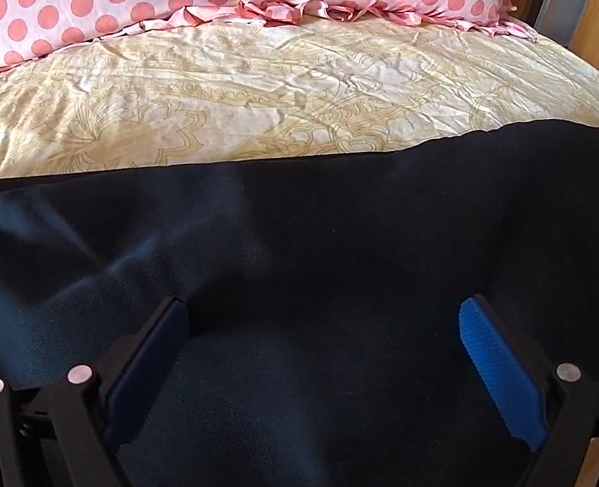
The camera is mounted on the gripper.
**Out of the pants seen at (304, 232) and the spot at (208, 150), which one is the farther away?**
spot at (208, 150)

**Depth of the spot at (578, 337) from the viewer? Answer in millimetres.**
124

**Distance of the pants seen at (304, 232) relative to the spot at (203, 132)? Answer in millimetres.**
116

